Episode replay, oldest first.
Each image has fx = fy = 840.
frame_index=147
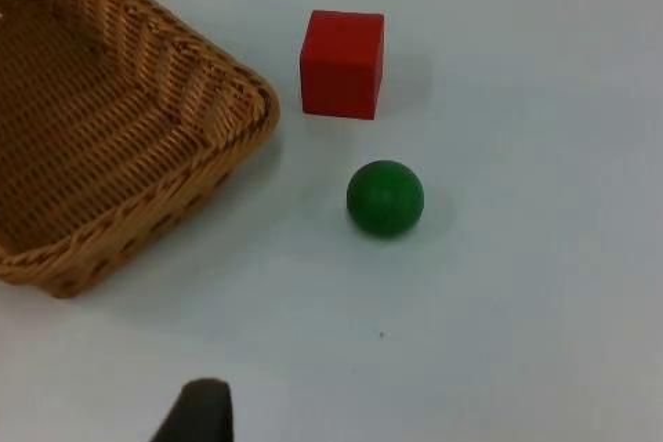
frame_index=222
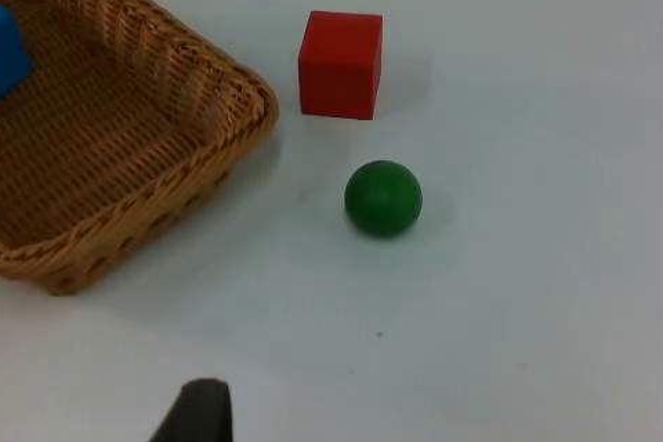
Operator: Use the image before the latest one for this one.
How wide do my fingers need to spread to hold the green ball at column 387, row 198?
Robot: 42mm
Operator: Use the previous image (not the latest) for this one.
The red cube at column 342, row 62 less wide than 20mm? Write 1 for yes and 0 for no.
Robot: 0
